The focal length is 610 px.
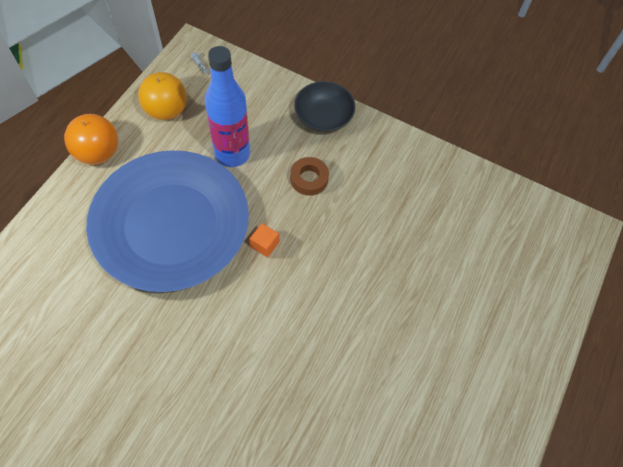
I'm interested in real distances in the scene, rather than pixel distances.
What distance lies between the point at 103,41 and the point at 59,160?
532 millimetres

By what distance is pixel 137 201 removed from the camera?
96.2 centimetres

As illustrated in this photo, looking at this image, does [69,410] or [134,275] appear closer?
[69,410]

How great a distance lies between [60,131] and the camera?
208.5 centimetres

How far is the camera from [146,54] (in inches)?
80.02

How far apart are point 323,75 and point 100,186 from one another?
4.731 ft

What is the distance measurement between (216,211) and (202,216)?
23 mm

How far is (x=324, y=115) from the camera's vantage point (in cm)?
105.3

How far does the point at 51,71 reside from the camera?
219.0 cm

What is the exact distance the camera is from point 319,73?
2247 millimetres

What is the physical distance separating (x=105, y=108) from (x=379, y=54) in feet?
3.368

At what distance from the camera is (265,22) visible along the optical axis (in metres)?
2.348

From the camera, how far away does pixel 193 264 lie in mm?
914

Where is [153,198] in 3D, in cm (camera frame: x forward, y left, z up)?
(96.6, 25.1, 5.5)

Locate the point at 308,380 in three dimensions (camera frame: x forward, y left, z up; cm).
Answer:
(85.2, 0.4, -20.6)

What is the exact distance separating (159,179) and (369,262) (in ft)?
1.185

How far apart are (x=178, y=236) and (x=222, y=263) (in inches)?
3.57

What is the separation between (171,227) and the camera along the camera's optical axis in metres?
0.945

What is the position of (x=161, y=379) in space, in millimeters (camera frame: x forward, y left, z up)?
(844, 208, -203)

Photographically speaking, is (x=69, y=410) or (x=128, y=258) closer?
(x=69, y=410)
